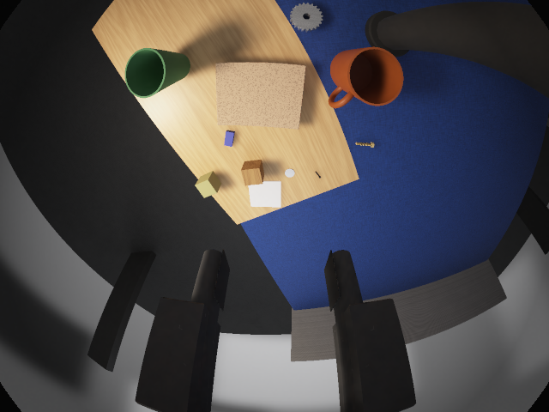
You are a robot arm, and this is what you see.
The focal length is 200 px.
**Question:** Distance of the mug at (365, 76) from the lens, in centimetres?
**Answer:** 29 cm

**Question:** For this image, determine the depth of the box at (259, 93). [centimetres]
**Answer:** 31 cm

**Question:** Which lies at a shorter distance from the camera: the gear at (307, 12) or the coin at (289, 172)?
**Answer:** the gear

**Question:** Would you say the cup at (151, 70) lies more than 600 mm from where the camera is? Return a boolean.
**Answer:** false

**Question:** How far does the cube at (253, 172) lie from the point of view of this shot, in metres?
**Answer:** 0.40 m

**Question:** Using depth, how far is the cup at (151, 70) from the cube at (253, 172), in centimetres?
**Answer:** 29 cm

